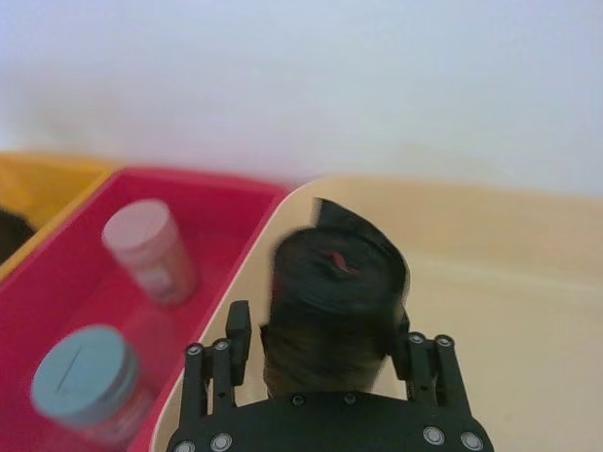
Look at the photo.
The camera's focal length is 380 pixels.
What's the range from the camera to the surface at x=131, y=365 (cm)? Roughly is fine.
21 cm.
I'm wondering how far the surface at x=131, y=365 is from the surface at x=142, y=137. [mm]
234 mm.
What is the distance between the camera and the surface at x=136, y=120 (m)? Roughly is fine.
0.36 m.
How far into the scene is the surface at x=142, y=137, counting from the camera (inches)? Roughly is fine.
15 in.
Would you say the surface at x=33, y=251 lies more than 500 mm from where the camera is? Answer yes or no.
No.
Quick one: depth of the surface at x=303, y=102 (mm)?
281 mm.
